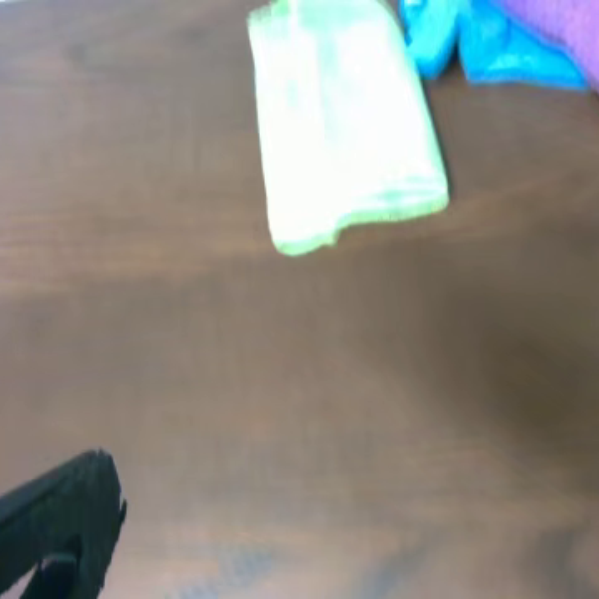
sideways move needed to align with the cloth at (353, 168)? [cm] left by 1.5 cm
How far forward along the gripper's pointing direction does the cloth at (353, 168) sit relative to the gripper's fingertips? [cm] around 28.7 cm
